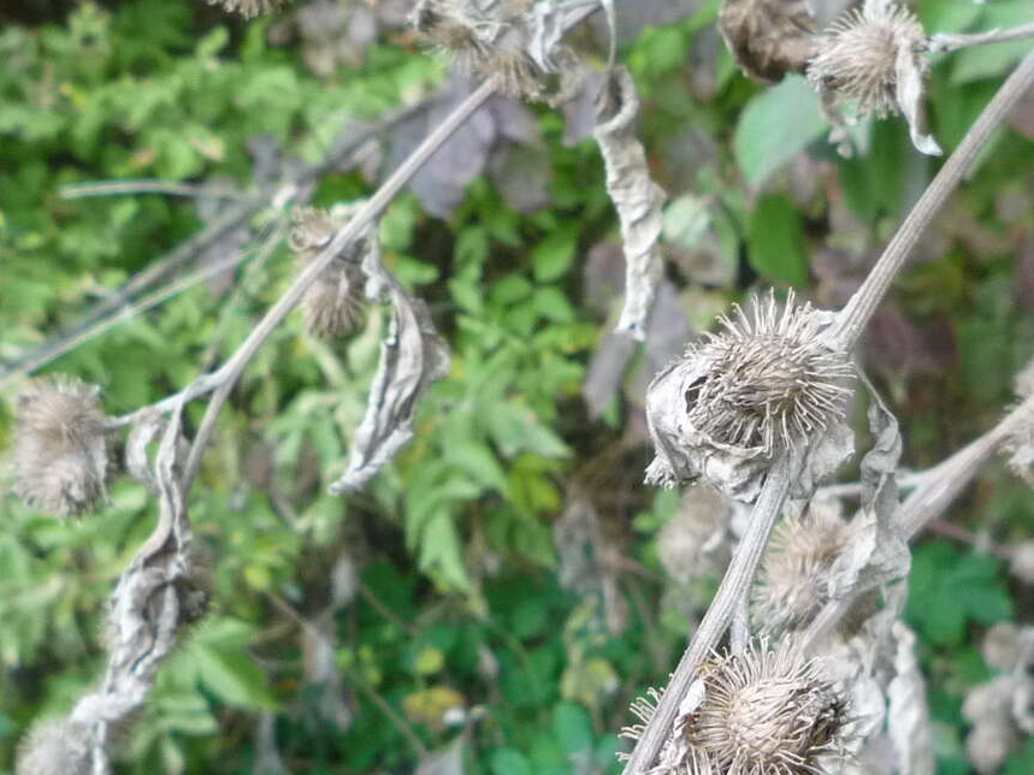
Operator: Could you tell me the width of the brown dried leaf near (631, 197)? I need it in centimeters.
Robot: 0.9
Operator: How long is the brown dried leaf near (631, 197), as best you can tell? I need it in centimeters.
Robot: 5.0
Operator: What distance is the brown dried leaf near (631, 197) from the camera at? I need it in centimeters.
Robot: 37.7
